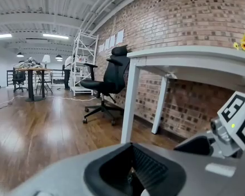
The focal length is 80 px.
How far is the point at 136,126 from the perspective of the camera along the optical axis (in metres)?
1.037

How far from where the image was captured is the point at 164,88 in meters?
0.830

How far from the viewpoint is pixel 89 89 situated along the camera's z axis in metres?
2.626

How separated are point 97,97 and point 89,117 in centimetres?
31.2

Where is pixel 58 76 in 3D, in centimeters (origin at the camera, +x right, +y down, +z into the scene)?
(-340.8, -116.5, 389.0)

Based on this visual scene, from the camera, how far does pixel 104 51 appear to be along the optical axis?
6.485 feet

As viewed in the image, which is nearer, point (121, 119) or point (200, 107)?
point (200, 107)

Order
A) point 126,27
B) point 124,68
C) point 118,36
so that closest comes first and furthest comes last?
point 124,68, point 126,27, point 118,36

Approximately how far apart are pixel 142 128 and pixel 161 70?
2.454ft

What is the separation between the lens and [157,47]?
91.1cm

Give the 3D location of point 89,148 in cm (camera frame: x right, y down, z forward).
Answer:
(-28.4, 41.7, 62.1)

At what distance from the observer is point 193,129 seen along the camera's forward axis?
632 mm

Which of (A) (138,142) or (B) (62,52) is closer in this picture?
(A) (138,142)

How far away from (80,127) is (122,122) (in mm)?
533

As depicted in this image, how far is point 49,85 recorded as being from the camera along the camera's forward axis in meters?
3.090

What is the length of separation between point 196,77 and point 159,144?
0.669 metres

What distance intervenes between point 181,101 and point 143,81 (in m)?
0.551

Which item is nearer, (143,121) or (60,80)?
(143,121)

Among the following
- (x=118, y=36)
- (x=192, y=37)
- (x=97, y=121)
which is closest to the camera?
(x=192, y=37)

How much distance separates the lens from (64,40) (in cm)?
363.9

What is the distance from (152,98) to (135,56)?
2.258ft

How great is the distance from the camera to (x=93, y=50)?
259.9 centimetres

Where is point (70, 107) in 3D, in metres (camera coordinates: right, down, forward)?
(-0.942, 0.171, 1.410)
